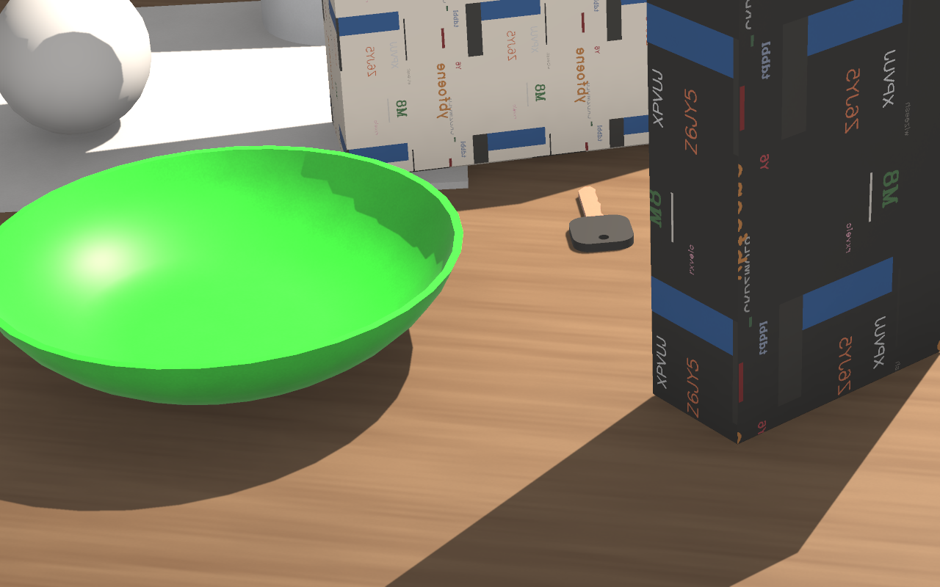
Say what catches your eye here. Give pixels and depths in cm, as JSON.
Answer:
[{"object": "bowl", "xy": [224, 271], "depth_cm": 86.2}, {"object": "key", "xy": [598, 227], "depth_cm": 88.1}]

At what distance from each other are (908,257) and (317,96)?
33.1 cm

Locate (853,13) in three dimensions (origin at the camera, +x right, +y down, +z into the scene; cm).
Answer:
(11.6, -8.5, 70.5)

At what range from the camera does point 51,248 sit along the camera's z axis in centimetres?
84.2

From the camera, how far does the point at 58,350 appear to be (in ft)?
2.45

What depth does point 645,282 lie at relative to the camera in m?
0.85

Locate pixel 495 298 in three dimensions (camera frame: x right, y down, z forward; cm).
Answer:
(0.9, 0.2, 84.2)

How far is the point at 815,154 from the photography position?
718 millimetres

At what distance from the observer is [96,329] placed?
82.6 centimetres

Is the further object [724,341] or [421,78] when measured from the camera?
[421,78]

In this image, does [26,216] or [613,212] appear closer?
[26,216]

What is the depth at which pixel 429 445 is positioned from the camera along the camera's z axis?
0.76m

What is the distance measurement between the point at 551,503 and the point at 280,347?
0.443ft

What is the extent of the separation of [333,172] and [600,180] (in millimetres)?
117

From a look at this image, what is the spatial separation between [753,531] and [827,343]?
81 millimetres

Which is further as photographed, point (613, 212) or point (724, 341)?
point (613, 212)

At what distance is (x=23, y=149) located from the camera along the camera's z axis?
38.35 inches

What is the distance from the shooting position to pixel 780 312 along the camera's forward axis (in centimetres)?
73.5
